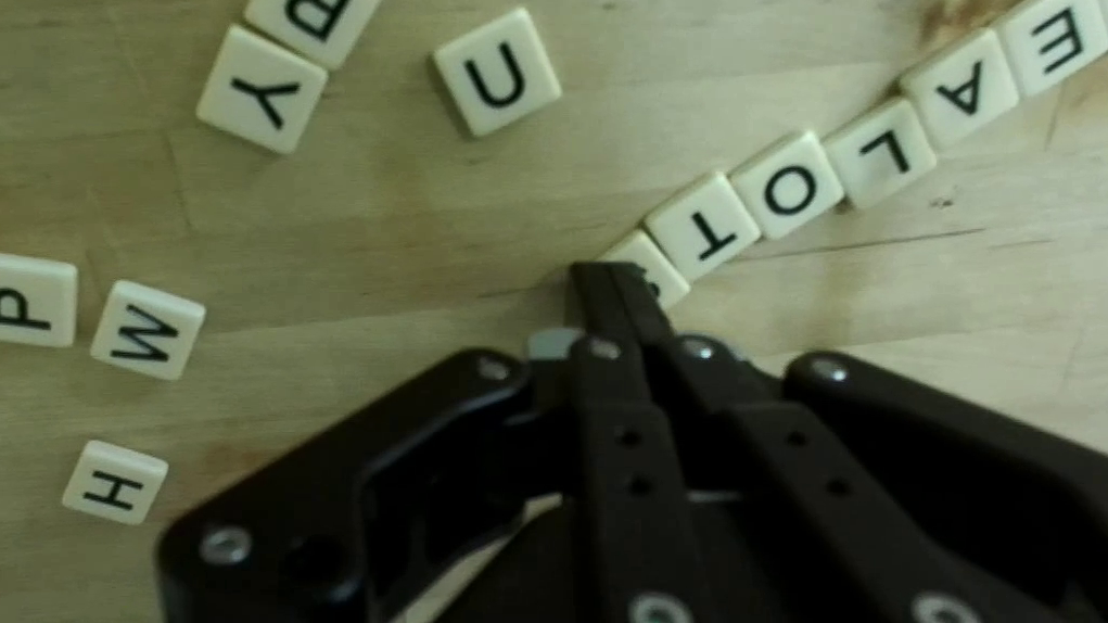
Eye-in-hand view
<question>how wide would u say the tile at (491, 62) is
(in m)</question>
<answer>0.019 metres</answer>
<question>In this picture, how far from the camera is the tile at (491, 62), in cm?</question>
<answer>14.6 centimetres</answer>
